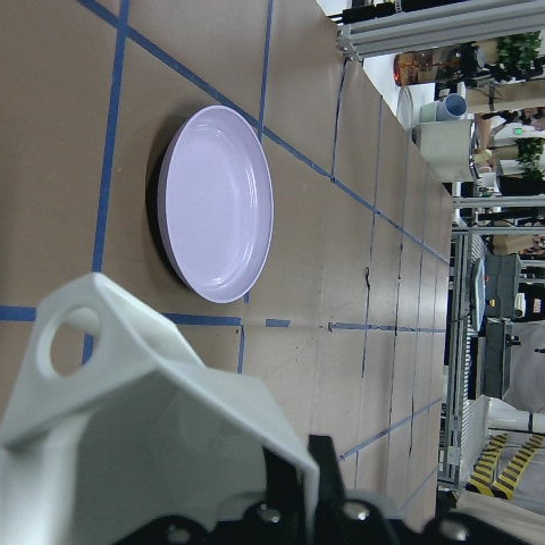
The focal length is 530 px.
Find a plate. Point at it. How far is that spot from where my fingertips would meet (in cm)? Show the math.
Where the fingertips would meet: at (303, 463), depth ≈ 16.0 cm
Plate: at (216, 187), depth ≈ 55.4 cm
Forward = object depth − fingertip depth = 55.4 − 16.0 = 39.4 cm
Right of the fingertips ≈ -6.3 cm
Down from the fingertips ≈ -14.7 cm
Distance = √(forward² + right² + down²) = √(39.4² + (-6.3)² + (-14.7)²) = 42.5 cm
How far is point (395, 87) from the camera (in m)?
1.29
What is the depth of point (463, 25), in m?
0.76
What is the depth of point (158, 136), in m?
0.48
